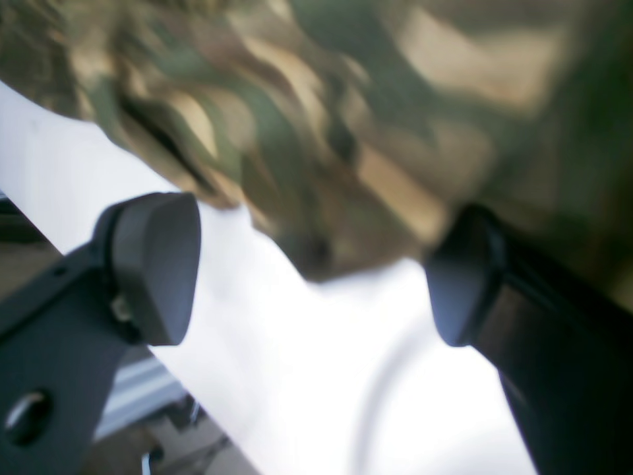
Q1. camera to the point at (18,158) distance pls
(in m)
A1. Around 0.354 metres.

Q2. What's the camera depth reading for the point at (221,283)? (in m)
A2. It's about 0.198 metres away.

Q3. How much distance separates the camera from the point at (110,265)? (in m)
A3. I'd estimate 0.072 metres.

Q4. Tell me the distance between the camera and the point at (462,445). (in m)
A4. That's 0.132 metres.

Q5. Depth of the point at (275,368) from the viewer? (in m)
A5. Maybe 0.182 metres.

